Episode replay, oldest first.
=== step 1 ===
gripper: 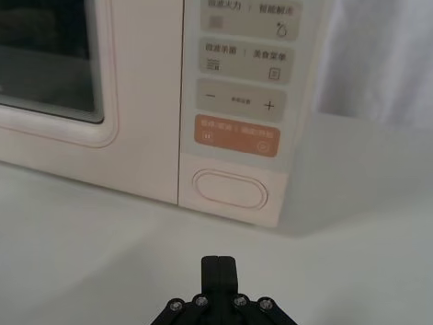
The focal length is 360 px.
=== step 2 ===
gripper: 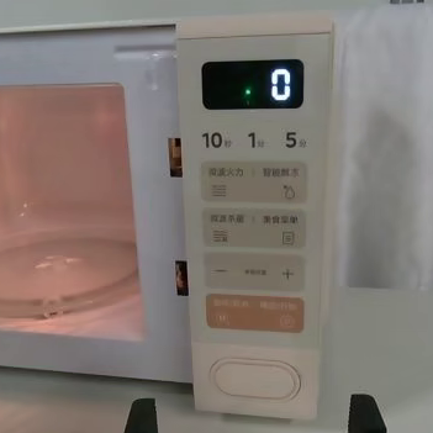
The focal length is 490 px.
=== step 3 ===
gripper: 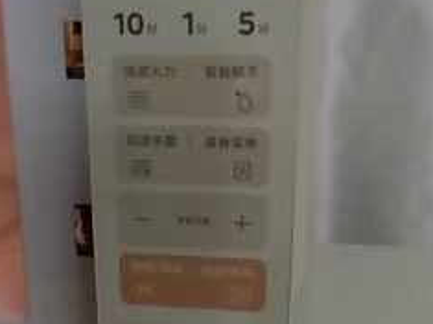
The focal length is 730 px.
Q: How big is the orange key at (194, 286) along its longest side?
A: 2.3 in
